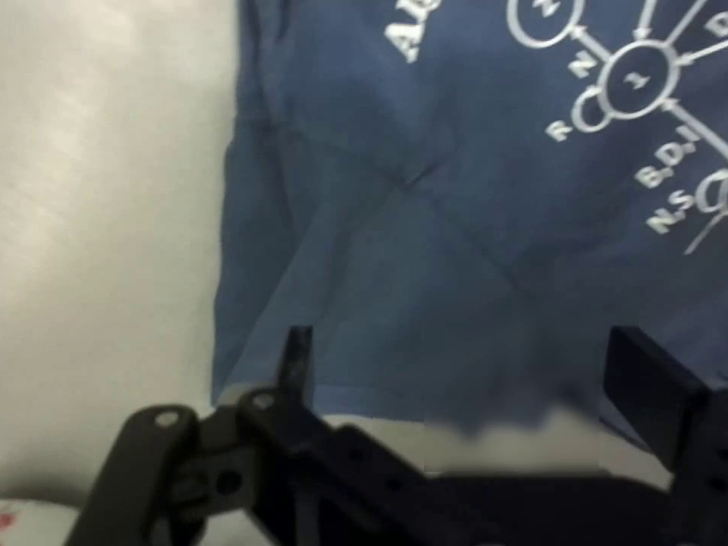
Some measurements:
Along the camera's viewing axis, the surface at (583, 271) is 0.25 m out.
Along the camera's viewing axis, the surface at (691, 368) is 0.26 m out.
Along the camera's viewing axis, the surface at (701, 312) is 0.26 m out.
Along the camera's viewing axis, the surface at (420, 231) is 0.25 m out.
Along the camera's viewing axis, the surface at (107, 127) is 0.24 m out.
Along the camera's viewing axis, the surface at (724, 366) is 0.26 m out.
